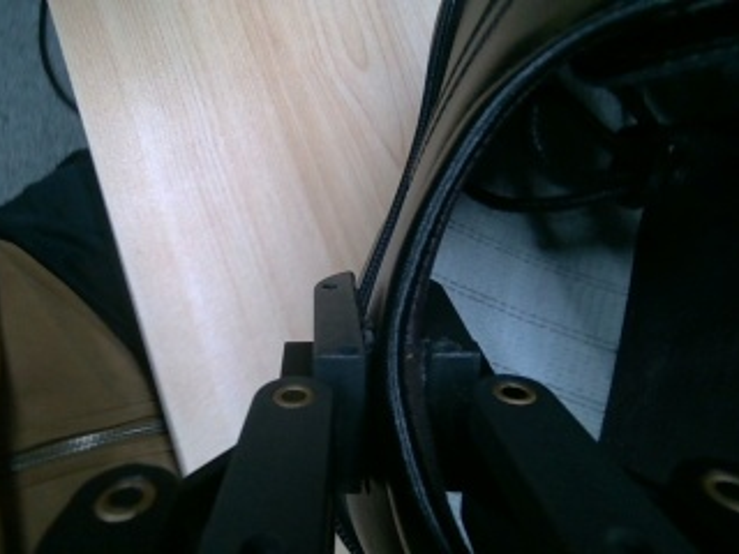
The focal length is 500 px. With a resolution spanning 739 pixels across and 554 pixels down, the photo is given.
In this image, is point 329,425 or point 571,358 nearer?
point 329,425

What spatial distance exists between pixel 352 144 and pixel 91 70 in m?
0.13

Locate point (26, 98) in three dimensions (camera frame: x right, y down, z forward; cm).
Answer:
(-71.4, -37.4, 98.8)

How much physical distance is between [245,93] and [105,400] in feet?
0.50

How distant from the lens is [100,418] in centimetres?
21.3

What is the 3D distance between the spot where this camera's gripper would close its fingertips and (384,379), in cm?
3.5

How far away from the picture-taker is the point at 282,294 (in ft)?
0.68

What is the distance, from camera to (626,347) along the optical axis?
0.20m

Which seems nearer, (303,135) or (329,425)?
(329,425)

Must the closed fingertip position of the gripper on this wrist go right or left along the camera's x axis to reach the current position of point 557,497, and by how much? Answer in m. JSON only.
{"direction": "right", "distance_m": 0.019}

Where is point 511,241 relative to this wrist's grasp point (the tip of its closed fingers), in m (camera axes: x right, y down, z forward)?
(0.056, -0.023, 0.092)

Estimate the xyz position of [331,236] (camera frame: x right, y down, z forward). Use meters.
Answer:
(-0.016, -0.017, 0.211)

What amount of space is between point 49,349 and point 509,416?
21.7 cm

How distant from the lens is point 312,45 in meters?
0.23

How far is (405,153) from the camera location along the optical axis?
216mm

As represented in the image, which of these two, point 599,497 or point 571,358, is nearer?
point 599,497

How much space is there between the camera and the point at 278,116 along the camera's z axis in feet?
0.72

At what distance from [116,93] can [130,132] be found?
22mm

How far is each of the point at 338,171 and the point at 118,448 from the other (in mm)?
154

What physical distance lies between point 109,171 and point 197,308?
0.253 ft

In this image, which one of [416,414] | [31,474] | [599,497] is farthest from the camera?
[31,474]

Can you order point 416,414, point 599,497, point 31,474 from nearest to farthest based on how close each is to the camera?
point 599,497, point 416,414, point 31,474

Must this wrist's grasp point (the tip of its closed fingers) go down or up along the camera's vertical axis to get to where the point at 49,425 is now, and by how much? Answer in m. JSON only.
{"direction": "down", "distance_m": 0.054}

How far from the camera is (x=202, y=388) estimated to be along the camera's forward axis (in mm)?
203

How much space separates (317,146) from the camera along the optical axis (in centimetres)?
21.8

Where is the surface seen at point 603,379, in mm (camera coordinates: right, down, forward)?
(91, 40, 201)

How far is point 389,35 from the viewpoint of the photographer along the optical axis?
8.88 inches
